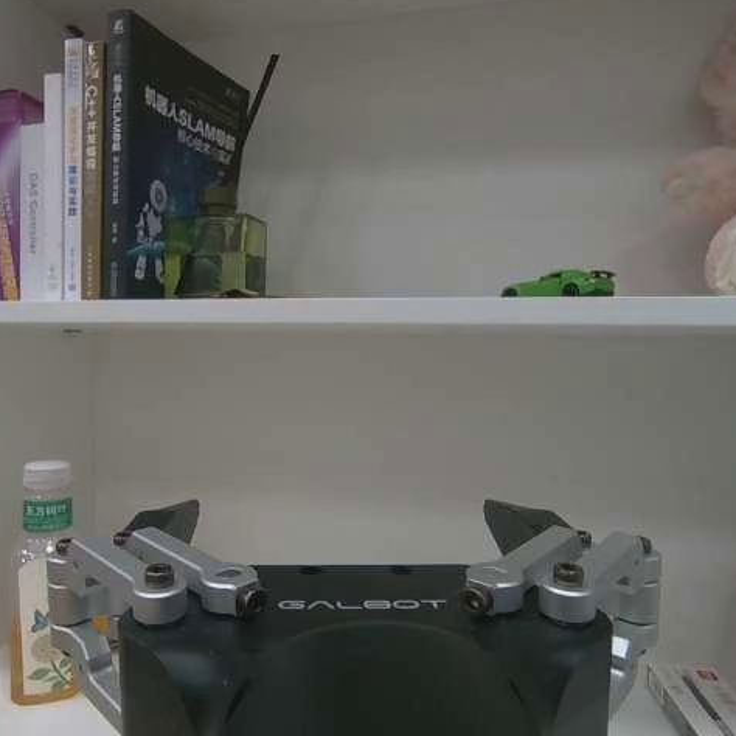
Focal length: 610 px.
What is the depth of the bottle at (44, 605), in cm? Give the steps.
Real size ≈ 20.1 cm
Edges: (44, 461), (44, 701)
Size in the image = 701 - 461 = 240 px
Distance = focal length × real size / size in the image = 610 × 20.1 / 240 = 51.1 cm
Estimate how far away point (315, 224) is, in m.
0.675
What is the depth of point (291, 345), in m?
0.682
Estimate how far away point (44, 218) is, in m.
0.559
